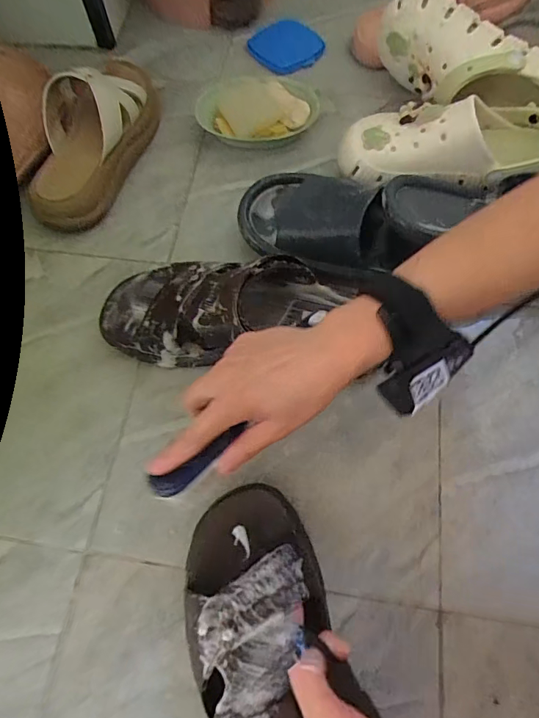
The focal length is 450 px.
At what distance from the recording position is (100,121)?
520mm

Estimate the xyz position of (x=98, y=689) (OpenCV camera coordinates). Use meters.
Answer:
(-0.134, 0.258, 0.350)

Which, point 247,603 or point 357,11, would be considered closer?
point 247,603

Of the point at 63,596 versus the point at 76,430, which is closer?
the point at 63,596

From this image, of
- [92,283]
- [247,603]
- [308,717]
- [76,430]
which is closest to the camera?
[308,717]

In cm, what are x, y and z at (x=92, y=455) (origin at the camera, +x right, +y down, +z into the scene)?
(-16.7, 9.1, 42.6)

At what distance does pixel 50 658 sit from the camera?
0.361 m

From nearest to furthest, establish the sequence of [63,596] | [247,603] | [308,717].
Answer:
[308,717], [247,603], [63,596]

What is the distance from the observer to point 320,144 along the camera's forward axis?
1.869 feet

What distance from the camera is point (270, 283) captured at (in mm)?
459

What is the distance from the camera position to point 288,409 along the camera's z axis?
30.0 centimetres

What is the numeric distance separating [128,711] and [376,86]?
0.738 m

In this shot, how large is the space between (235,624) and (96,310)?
0.336m

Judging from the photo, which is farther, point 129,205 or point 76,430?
point 129,205

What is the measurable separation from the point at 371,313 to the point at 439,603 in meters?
0.253

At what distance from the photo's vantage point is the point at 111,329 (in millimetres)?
444

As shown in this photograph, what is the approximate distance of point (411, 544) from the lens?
38.8cm

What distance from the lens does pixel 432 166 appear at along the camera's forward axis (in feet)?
1.613

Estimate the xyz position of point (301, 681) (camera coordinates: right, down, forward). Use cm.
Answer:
(1.8, 18.6, 25.9)

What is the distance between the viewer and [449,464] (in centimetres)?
41.7

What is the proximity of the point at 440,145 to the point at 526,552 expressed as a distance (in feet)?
1.341

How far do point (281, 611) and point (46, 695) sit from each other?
20.8 centimetres

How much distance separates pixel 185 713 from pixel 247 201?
469mm
